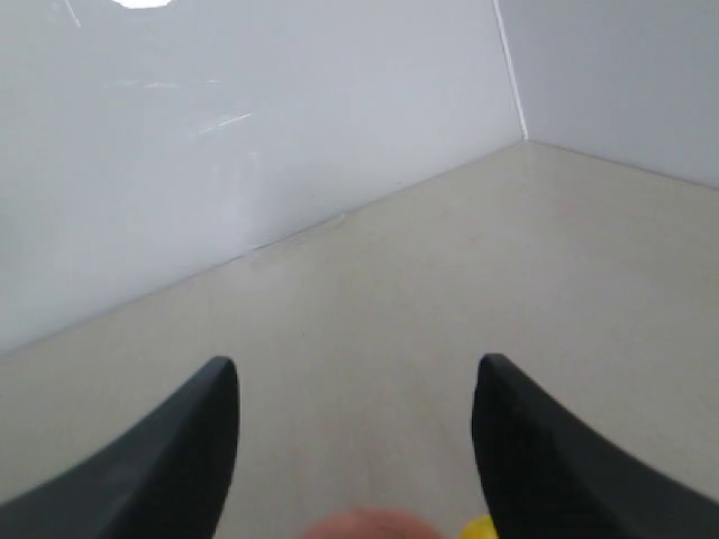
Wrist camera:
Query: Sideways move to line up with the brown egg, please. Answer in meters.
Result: Right by 0.003 metres.
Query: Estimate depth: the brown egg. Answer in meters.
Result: About 0.240 metres.
